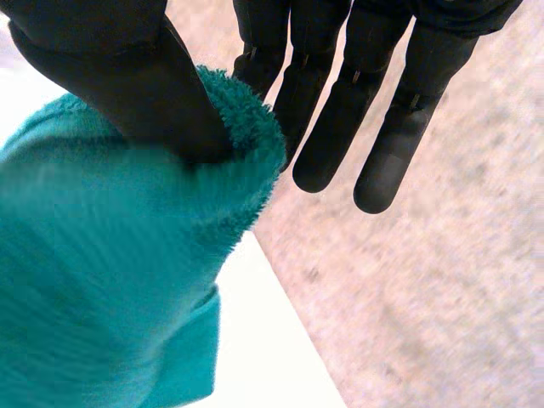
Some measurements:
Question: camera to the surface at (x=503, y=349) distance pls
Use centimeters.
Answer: 49.2 cm

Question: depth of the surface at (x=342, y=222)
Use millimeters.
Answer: 610 mm

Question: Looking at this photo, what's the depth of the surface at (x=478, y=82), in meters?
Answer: 0.514 m

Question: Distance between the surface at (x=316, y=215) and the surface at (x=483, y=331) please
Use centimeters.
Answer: 31.9 cm

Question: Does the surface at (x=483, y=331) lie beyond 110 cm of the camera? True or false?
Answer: false

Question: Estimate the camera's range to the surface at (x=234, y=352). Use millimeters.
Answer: 444 mm

